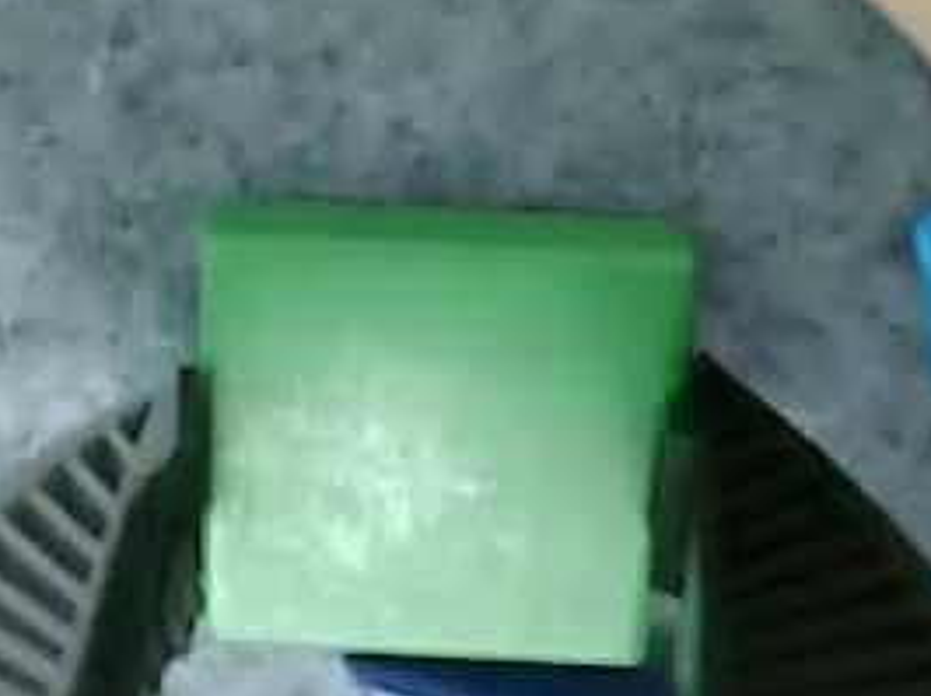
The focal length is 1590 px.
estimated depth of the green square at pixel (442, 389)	4.5 inches
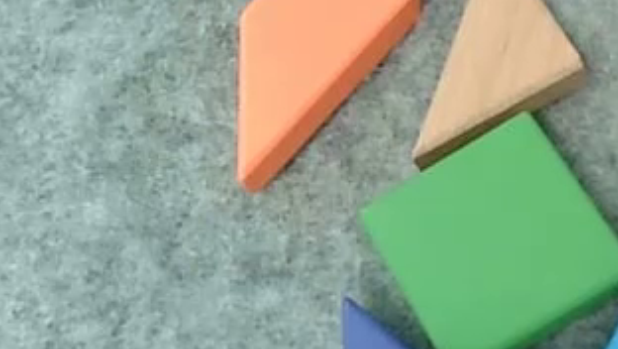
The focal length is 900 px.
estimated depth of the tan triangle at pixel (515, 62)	6.3 inches
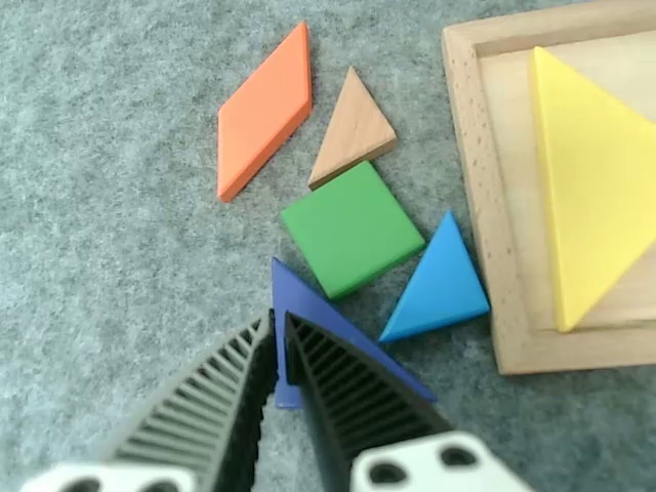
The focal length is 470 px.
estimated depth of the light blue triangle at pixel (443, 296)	5.4 inches
